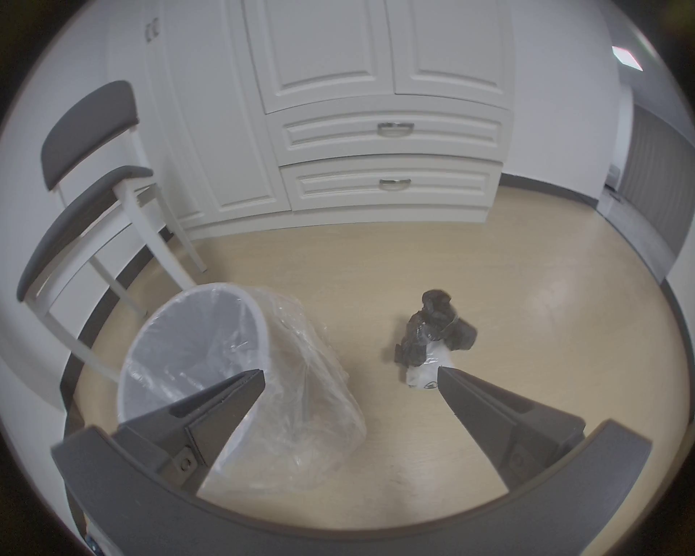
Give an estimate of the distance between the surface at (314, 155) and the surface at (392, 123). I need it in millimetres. 267
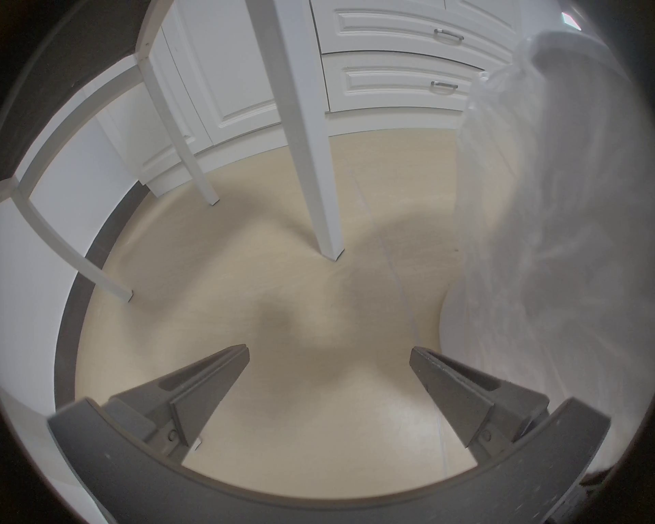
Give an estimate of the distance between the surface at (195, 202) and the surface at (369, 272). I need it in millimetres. 530
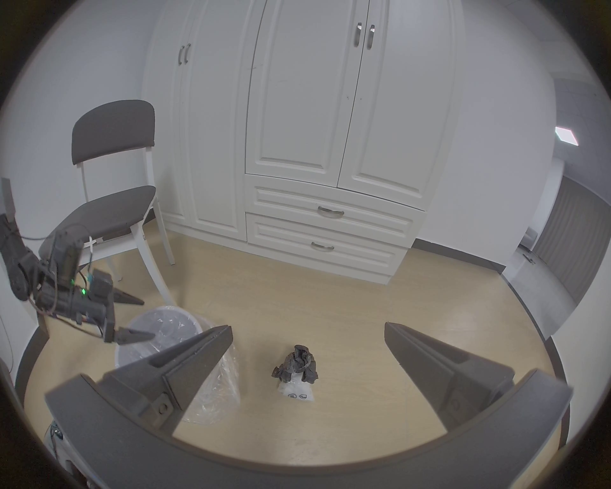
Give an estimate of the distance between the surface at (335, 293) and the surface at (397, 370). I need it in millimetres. 424
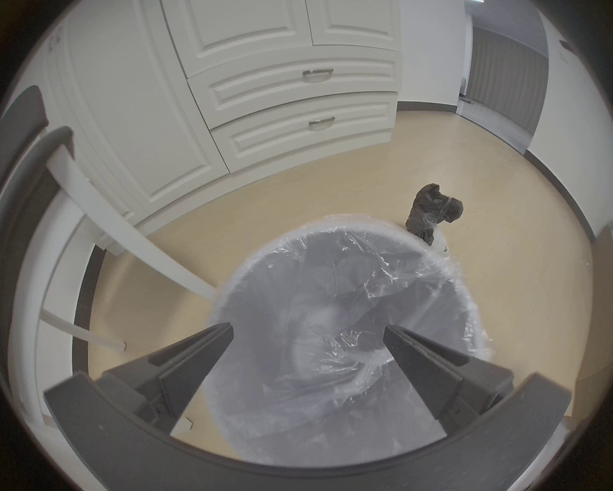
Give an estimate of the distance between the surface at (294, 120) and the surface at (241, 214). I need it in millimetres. 394
